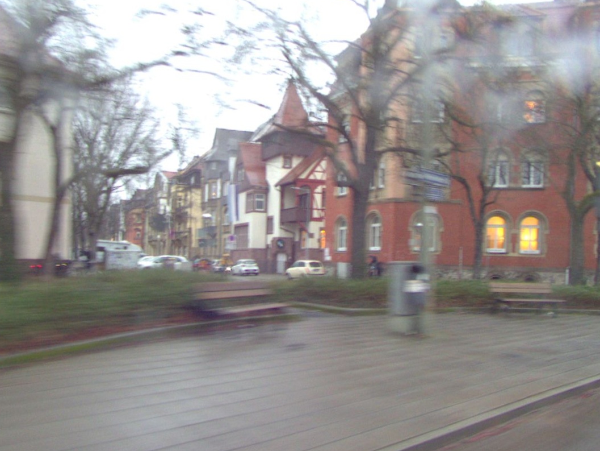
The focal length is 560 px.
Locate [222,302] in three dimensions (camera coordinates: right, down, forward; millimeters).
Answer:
(-1404, 1329, 9966)

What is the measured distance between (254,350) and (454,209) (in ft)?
102

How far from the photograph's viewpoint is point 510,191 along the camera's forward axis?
37.5 metres

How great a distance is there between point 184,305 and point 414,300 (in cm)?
416

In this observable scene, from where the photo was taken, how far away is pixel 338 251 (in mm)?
43386

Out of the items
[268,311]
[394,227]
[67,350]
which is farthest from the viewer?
[394,227]

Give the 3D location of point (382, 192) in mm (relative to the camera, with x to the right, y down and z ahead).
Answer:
(5363, -2054, 38436)

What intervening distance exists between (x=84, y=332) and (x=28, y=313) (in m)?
0.94

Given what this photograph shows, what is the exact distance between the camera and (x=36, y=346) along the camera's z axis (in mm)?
6276

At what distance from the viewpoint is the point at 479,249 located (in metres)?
34.1

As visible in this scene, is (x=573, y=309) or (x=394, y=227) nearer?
(x=573, y=309)

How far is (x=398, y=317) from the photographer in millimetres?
10882

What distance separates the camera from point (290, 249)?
2289 inches

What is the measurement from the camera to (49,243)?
2388cm

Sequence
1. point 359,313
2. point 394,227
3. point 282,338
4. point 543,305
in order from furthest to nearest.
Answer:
point 394,227
point 543,305
point 359,313
point 282,338

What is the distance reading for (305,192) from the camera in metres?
57.0

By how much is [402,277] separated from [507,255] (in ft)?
93.9

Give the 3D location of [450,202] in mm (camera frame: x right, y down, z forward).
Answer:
(9385, -1358, 37191)

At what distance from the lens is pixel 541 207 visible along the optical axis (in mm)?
37302

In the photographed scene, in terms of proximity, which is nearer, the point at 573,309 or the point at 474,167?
the point at 573,309

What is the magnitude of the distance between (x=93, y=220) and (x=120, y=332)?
45158 millimetres

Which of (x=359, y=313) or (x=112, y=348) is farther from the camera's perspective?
(x=359, y=313)

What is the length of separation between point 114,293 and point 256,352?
116 inches
